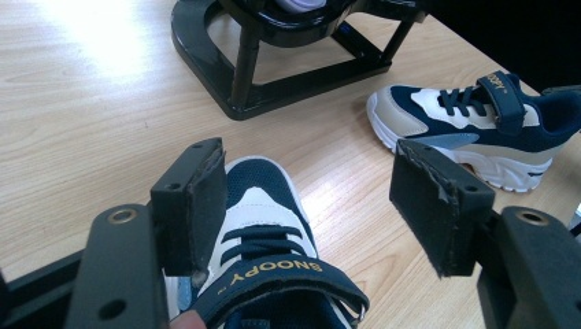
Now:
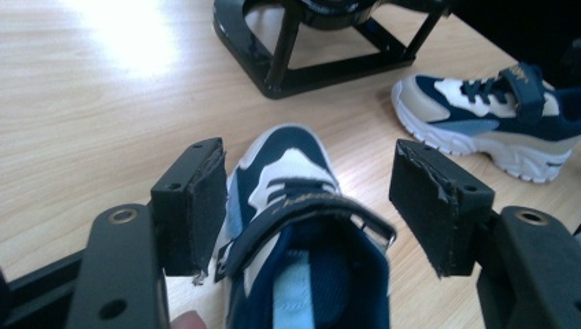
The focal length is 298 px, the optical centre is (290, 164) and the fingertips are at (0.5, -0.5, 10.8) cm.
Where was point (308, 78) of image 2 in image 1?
[277, 94]
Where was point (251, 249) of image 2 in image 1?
out of view
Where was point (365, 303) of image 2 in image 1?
out of view
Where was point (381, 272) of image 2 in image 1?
out of view
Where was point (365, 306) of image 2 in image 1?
out of view
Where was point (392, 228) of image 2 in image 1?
[363, 298]
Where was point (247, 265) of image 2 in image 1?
out of view
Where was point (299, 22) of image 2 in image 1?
[258, 39]
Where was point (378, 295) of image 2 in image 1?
out of view
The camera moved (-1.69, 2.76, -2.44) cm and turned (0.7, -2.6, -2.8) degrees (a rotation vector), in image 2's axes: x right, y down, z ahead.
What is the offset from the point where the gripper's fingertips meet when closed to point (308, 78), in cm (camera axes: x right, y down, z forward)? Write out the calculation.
In image 1: (277, 94)
Lens distortion: small
With the camera's turn undone = (277, 94) rotated by (-0.7, 2.6, 2.8) degrees = (294, 98)
Parallax in y = 98 - 78 = 20 px
Pixels from centre = 98 - 164 = -66 px
Depth = (focal length * move down - pixels from centre * move ahead) / parallax = (298 * 2.76 - (-66) * (-2.44)) / 20 = (822.48 - 161.04) / 20 = 661.44 / 20 = 33.1 cm
Right of the camera = (x - centre x) * depth / focal length = (308 - 290) * 33.1 / 298 = 2.0 cm
Down from the camera = (y - centre y) * depth / focal length = (78 - 164) * 33.1 / 298 = -9.6 cm
Offset = (right, down, depth) - fingertips = (2.0, -9.6, 33.1) - (0.5, -0.5, 10.8) = (1.5, -9.1, 22.3) cm
Between the fingers? no
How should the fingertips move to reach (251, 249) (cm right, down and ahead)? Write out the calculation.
In image 1: out of view, so can't triangulate
Estimated depth: about 13.4 cm
Right of the camera = (x - centre x) * depth / focal length = (251 - 290) * 13.4 / 298 = -1.8 cm
Down from the camera = (y - centre y) * depth / focal length = (249 - 164) * 13.4 / 298 = 3.8 cm
Offset = (right, down, depth) - fingertips = (-1.8, 3.8, 13.4) - (0.5, -0.5, 10.8) = (-2.3, 4.3, 2.6) cm
Between the fingers? no
